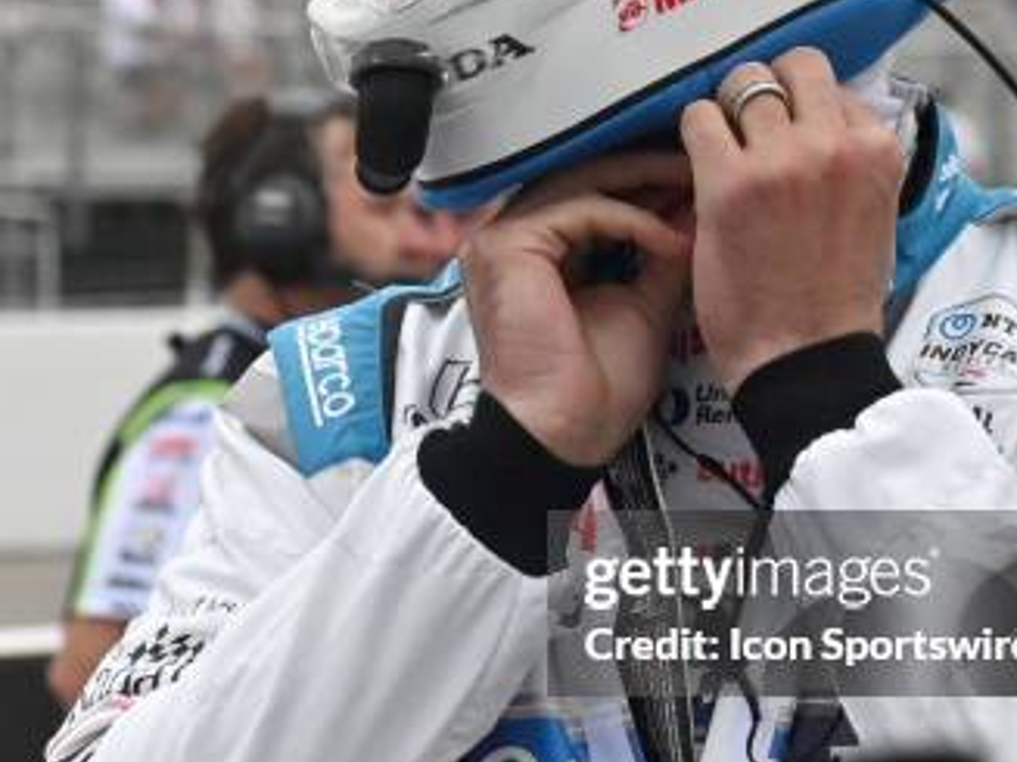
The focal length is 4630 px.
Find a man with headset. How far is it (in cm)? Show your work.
Pixel: (259, 287)
Edges: (54, 692), (352, 113)
Apparent size = √((352 - 54)² + (692 - 113)²) = 651 px
Actual size ≈ 44.9 cm
Distance from the camera = focal length · actual size / apparent size = 4630 · 44.9 / 651 = 319.3 cm
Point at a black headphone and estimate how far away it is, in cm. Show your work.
Pixel: (281, 203)
Edges: (278, 284), (281, 113)
Apparent size = √((281 - 278)² + (284 - 113)²) = 171 px
Actual size ≈ 11.8 cm
Distance from the camera = focal length · actual size / apparent size = 4630 · 11.8 / 171 = 319.5 cm
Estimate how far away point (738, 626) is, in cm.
141.6
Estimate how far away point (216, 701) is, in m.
1.418
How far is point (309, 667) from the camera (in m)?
1.411
